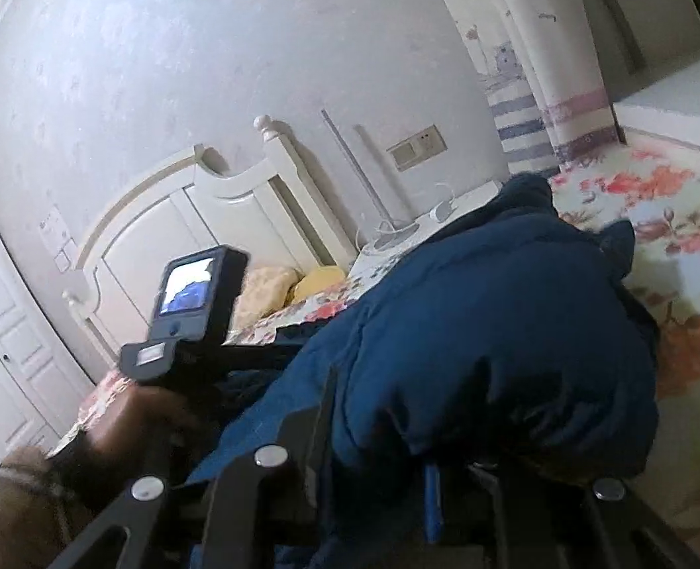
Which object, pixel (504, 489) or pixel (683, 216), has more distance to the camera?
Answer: pixel (683, 216)
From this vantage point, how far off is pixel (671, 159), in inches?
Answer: 13.2 inches
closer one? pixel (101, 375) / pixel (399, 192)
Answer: pixel (399, 192)
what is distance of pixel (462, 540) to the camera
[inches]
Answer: 2.5 inches
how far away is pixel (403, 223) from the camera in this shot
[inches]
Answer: 52.9 inches
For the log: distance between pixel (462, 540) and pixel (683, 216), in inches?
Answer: 13.0 inches
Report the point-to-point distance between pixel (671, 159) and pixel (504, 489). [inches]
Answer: 18.1 inches
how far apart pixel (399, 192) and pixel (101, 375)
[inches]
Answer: 83.9 inches
